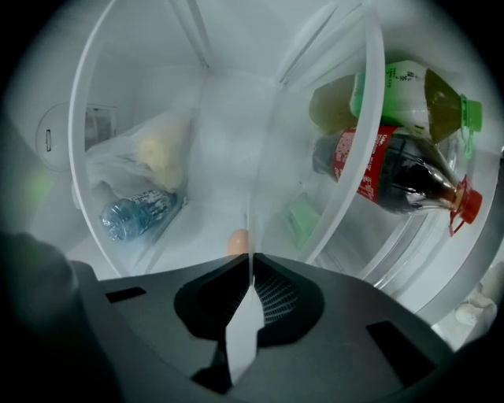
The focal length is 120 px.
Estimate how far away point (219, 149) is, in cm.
29.5
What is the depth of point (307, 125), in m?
0.272
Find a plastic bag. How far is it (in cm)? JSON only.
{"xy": [158, 154], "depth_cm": 18.1}
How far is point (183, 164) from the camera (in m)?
0.273
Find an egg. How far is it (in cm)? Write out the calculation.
Location: (238, 241)
Opposite edges: (227, 242), (248, 242)
Size in pixels = 248 − 227 = 21 px
Physical size ≈ 2.6 cm
Distance = focal length × physical size ÷ size in pixels = 120 × 2.6 ÷ 21 = 14.9 cm
